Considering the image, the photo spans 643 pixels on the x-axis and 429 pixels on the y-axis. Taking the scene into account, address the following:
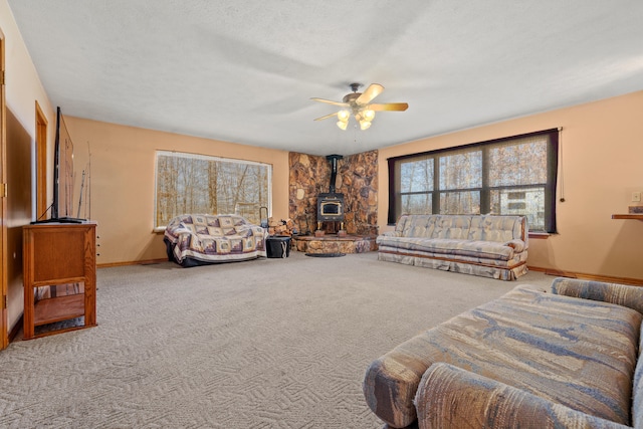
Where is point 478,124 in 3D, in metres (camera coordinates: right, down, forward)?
(2.82, -1.62, 5.25)

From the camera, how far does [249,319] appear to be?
247cm

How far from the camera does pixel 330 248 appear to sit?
6.57 metres

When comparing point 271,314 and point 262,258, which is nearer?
point 271,314

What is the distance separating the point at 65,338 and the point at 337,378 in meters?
2.00

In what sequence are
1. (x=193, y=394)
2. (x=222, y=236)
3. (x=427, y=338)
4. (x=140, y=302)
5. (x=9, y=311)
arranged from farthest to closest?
(x=222, y=236), (x=140, y=302), (x=9, y=311), (x=193, y=394), (x=427, y=338)

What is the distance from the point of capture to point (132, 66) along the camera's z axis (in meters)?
3.18

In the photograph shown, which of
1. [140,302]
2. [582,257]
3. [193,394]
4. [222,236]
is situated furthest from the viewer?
[222,236]

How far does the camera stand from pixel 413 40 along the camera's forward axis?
105 inches

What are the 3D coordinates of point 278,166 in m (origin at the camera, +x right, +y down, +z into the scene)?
(-1.07, -1.20, 7.30)

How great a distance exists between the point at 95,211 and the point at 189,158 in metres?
1.89

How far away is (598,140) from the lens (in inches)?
163

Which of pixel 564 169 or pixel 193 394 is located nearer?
pixel 193 394

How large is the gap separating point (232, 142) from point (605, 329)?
6.52m

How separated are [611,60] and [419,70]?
6.38 feet

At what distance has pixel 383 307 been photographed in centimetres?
278

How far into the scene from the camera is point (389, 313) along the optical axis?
2.62 meters

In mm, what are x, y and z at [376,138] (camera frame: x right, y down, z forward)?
(1160, -1618, 6203)

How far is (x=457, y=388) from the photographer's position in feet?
2.23

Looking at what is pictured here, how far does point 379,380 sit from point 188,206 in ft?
19.6

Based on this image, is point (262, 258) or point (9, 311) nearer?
point (9, 311)

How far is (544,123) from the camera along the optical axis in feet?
15.2

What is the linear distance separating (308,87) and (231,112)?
156 centimetres
